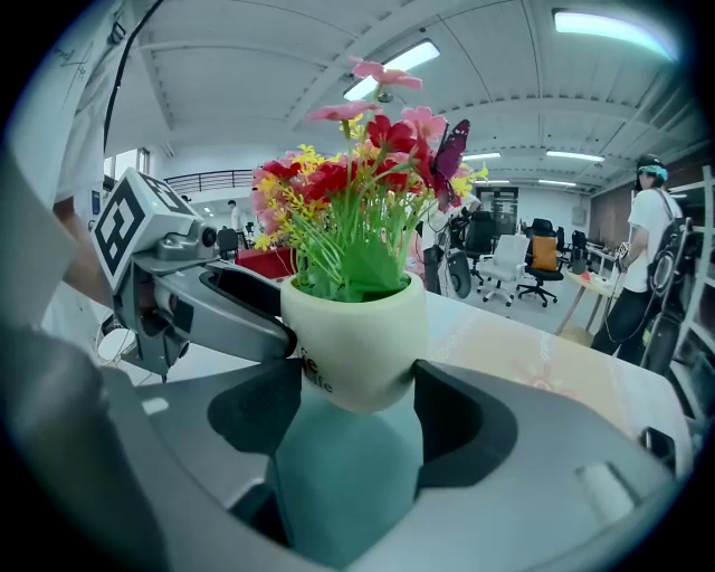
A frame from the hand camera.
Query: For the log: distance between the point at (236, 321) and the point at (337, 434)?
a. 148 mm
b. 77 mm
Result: a. 148 mm
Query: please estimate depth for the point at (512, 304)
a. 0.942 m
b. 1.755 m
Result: b. 1.755 m
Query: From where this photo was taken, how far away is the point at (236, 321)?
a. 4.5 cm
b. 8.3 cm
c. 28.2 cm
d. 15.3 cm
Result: b. 8.3 cm
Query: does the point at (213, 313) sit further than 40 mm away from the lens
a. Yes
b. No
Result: a. Yes
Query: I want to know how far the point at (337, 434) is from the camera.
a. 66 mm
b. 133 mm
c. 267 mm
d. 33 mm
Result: b. 133 mm
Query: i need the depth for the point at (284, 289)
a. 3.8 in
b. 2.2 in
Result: a. 3.8 in
